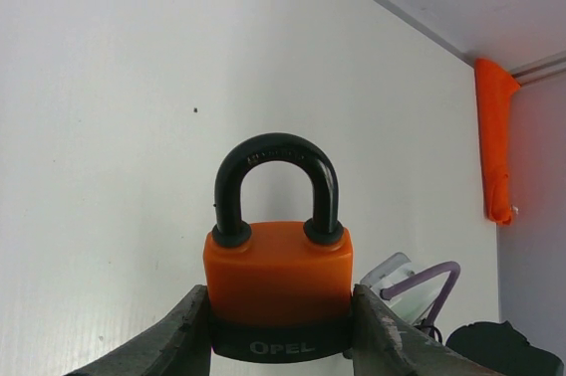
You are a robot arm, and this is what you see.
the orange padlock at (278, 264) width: 0.040m.
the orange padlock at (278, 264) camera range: 0.115m.
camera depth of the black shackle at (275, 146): 0.102m.
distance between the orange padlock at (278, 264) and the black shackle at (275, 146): 0.032m.
